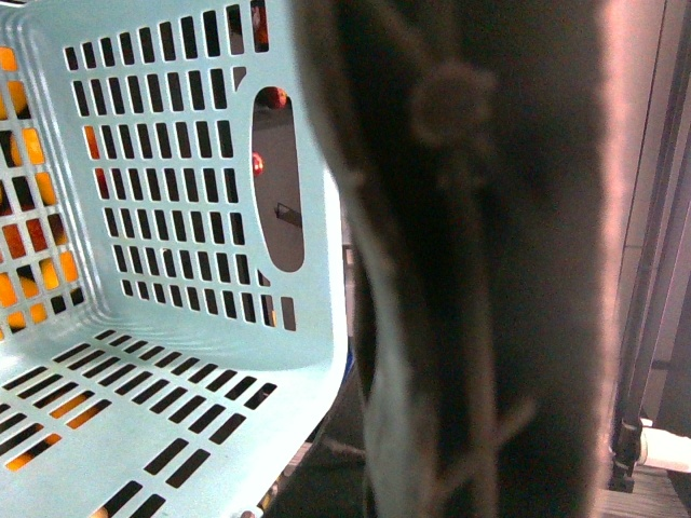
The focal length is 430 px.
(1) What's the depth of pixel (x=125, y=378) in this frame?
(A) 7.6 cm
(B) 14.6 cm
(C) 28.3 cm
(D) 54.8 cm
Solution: (C)
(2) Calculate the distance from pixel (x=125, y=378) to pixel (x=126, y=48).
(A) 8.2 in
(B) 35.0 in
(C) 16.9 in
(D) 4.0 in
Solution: (A)
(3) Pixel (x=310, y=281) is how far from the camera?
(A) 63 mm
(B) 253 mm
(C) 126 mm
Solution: (B)
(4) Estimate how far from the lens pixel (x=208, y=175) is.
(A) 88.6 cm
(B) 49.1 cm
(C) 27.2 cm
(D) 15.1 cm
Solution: (C)
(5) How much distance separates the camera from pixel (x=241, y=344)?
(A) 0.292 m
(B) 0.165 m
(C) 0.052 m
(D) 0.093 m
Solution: (A)
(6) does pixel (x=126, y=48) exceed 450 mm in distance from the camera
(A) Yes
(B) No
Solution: (B)
